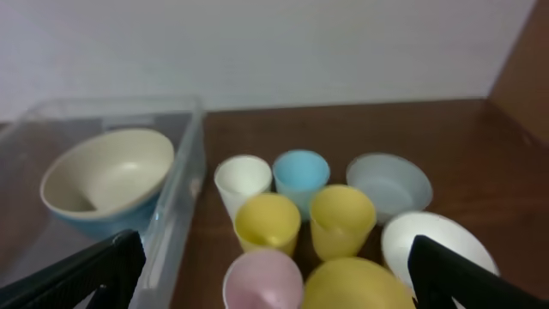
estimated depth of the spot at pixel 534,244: 372 mm
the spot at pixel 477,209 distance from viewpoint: 416 mm
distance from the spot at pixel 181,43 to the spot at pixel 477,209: 593 mm
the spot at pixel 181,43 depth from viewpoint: 551 mm
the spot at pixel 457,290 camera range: 70 mm
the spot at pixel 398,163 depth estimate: 446 mm
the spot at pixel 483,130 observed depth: 563 mm
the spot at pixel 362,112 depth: 632 mm
